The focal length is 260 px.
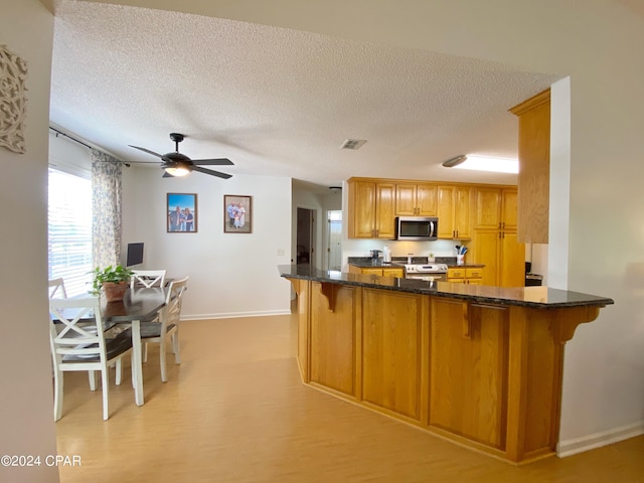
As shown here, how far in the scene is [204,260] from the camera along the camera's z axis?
444 centimetres

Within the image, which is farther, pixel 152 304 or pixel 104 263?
pixel 104 263

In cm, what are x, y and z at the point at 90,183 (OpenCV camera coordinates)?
(-283, -71, 322)

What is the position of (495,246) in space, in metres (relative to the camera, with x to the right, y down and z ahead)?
(3.10, 0.08, 4.71)

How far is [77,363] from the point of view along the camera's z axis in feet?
6.50

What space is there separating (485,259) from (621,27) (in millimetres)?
3557

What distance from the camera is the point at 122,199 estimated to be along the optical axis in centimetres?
379

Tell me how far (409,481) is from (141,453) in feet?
5.34

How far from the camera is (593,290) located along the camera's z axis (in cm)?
165

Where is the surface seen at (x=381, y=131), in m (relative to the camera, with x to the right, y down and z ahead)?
(0.56, -1.03, 2.46)

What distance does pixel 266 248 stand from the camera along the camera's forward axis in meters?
4.70

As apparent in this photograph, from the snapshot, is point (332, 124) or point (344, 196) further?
point (344, 196)

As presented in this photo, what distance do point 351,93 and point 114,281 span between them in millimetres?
2619

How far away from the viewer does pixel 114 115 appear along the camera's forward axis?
226cm

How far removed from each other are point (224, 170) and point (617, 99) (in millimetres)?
4287

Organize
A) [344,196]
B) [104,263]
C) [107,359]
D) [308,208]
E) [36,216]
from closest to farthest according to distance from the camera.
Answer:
[36,216]
[107,359]
[104,263]
[344,196]
[308,208]

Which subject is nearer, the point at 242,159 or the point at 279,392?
the point at 279,392

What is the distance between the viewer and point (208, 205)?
4426 mm

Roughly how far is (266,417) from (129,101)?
261cm

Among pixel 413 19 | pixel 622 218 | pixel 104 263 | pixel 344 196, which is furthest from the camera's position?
pixel 344 196

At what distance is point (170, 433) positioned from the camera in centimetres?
183

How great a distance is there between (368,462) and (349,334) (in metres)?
0.82

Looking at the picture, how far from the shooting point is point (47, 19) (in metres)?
1.19
